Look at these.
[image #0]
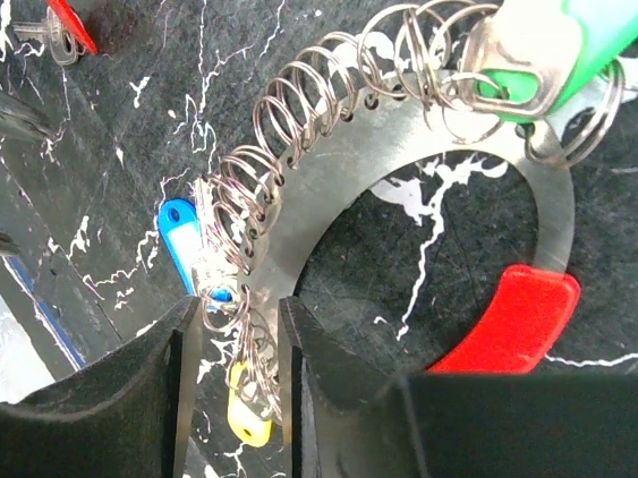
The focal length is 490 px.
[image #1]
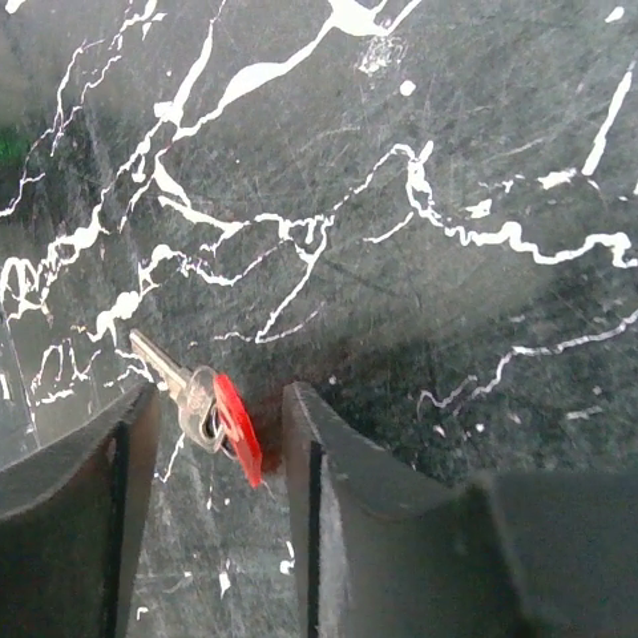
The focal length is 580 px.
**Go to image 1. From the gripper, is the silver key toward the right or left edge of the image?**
left

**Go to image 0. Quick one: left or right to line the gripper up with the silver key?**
right

